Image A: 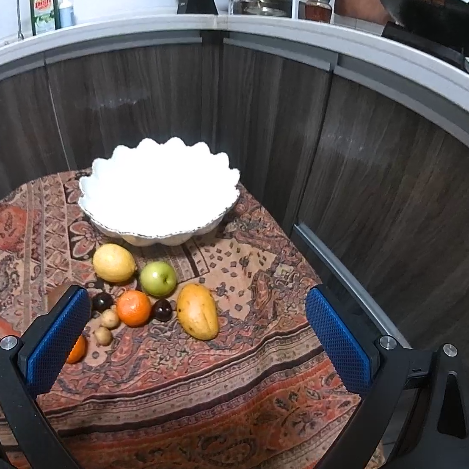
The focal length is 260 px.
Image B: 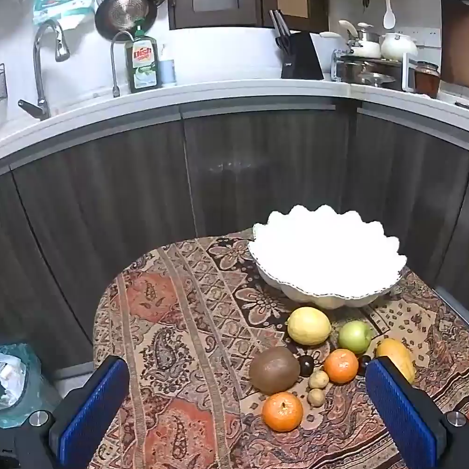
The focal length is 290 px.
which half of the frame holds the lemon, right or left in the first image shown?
Left.
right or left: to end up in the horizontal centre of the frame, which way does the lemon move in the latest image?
Left.
